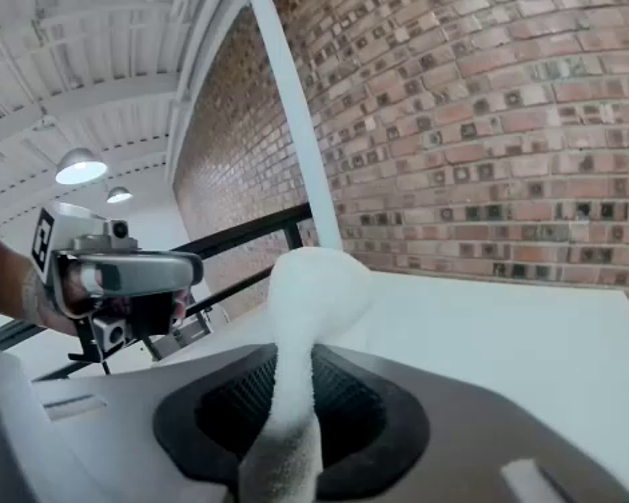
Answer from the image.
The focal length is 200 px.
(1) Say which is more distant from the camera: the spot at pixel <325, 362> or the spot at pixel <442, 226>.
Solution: That would be the spot at pixel <442, 226>.
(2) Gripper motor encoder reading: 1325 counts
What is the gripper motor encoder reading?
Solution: The gripper motor encoder reads 1325 counts.
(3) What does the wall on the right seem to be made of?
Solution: Reddish-brown bricks
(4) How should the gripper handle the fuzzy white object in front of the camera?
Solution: Hold it with a gentle grip, since it looks soft and could be squashed.
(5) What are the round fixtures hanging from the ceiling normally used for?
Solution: Lighting the room
